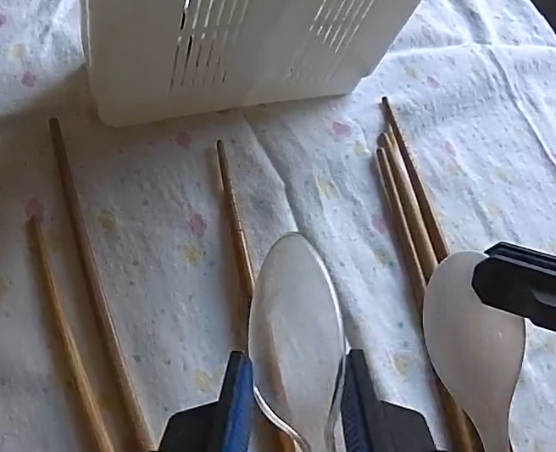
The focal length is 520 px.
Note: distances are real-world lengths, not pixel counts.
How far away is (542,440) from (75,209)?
0.234m

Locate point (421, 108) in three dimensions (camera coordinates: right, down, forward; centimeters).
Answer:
(7.7, -6.4, 26.8)

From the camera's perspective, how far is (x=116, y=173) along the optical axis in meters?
0.210

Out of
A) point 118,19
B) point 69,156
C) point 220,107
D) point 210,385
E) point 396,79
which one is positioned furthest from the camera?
point 396,79

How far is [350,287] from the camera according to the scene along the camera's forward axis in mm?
217

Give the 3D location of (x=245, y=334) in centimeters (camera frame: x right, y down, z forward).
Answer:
(-1.3, 4.2, 19.8)

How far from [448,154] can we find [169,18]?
0.544 ft

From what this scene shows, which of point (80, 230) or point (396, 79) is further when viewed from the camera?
point (396, 79)

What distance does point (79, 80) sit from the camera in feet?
0.739

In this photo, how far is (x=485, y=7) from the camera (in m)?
0.347

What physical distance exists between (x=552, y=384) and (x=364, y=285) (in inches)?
4.42

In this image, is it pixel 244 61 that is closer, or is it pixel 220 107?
pixel 244 61

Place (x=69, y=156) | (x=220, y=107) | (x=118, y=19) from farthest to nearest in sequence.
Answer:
(x=220, y=107)
(x=69, y=156)
(x=118, y=19)

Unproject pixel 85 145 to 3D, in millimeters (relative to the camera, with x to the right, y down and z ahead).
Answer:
(-83, -35, 212)

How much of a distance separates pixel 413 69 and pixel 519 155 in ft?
0.266

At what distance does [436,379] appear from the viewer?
21.0 cm

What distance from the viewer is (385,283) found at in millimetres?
223

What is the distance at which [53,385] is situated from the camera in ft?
0.556

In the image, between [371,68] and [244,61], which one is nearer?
[244,61]

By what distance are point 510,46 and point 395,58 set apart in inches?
4.34

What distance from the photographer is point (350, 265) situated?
0.222 metres

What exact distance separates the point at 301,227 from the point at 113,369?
0.098m

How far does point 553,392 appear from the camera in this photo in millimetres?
223
